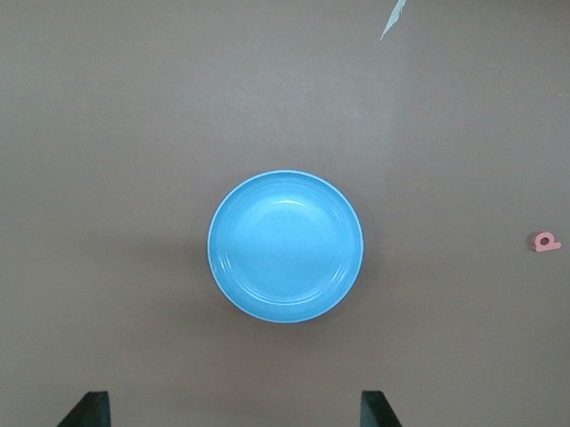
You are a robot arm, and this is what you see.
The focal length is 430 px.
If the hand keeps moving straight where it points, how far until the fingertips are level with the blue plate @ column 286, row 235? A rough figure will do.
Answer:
Estimated 40 centimetres.
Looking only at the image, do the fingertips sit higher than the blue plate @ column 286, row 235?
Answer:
No.
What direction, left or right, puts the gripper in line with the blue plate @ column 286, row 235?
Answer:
I'd say right.
